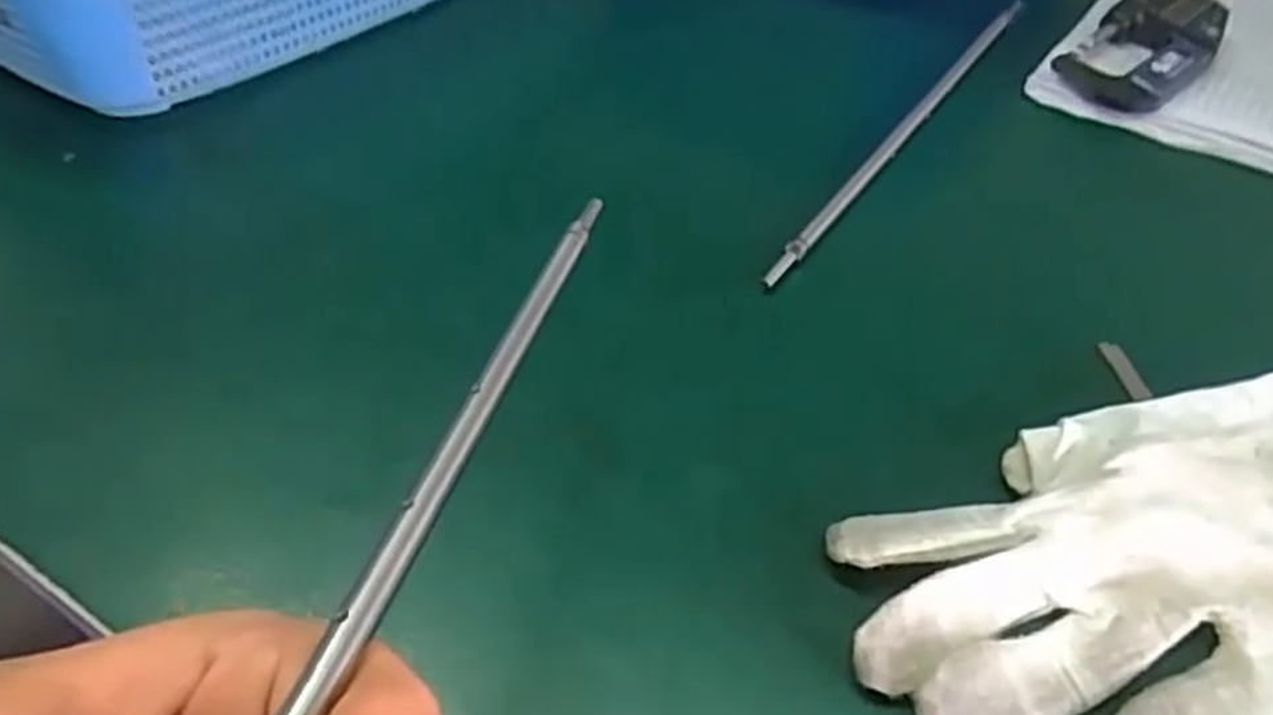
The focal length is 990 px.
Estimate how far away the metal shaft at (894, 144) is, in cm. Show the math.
Edges: (1022, 3), (762, 286)
Real size: about 17.5 cm
Size in pixels = sqrt((1022 - 762)^2 + (286 - 3)^2) = 384 px
Distance = focal length * real size / size in pixels = 990 * 17.5 / 384 = 45.1 cm
